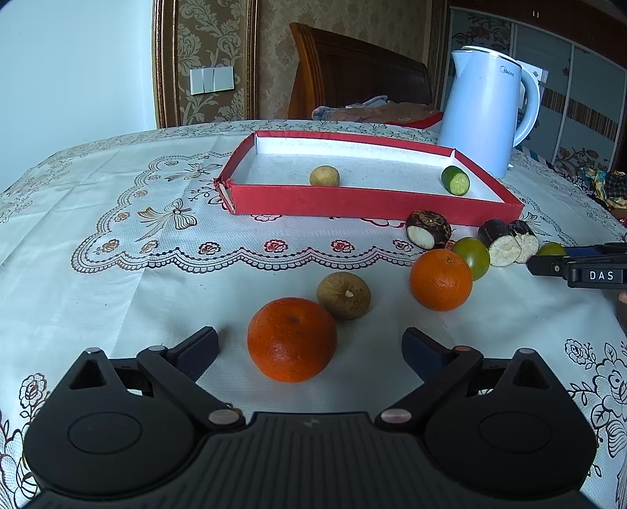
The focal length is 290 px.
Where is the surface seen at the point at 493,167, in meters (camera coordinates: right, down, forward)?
(0.329, -0.167, 0.434)

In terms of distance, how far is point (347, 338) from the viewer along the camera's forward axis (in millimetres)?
163

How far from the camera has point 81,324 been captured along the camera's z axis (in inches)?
5.81

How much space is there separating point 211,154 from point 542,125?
3.756 meters

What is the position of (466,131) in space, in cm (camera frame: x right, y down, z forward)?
(27.0, -22.4, 42.3)

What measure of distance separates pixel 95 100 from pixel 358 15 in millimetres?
1487

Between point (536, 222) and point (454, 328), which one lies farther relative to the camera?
point (536, 222)

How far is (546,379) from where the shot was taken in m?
0.063

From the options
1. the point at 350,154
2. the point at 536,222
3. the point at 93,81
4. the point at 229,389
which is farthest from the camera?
the point at 93,81

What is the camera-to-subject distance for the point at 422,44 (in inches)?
79.89

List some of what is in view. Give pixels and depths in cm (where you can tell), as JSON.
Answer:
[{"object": "brown longan", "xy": [344, 296], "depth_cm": 16.4}, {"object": "lace-patterned cloth", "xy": [117, 274]}]

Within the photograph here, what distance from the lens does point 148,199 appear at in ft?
0.943

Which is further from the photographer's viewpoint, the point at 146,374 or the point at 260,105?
the point at 260,105

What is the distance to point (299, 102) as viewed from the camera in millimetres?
1163

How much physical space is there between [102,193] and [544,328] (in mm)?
486

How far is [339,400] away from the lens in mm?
131

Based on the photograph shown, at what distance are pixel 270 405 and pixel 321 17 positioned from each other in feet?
5.211

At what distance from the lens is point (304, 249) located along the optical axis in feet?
0.752
